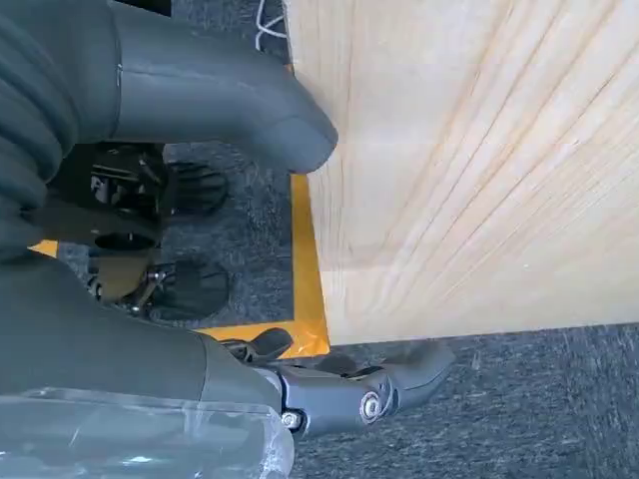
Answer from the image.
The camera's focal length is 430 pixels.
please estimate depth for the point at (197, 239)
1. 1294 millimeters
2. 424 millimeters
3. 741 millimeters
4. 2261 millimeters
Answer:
3
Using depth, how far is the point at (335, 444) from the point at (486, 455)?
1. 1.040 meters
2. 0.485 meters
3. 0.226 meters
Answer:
3
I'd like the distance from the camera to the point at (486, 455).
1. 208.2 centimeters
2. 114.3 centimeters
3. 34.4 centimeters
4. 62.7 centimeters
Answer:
4
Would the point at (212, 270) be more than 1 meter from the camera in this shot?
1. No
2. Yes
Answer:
1
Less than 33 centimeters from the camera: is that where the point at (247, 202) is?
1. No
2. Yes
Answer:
1
